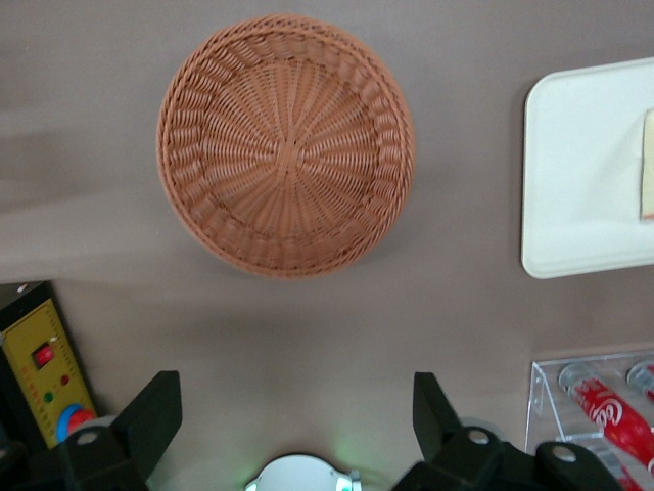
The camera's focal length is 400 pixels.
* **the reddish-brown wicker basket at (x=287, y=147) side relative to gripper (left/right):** left
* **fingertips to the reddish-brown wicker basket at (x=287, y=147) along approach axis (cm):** 34.7
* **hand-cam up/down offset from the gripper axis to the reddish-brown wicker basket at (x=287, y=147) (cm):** 12.3 up
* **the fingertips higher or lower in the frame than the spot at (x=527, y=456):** higher
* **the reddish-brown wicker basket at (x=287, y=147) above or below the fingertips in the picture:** above
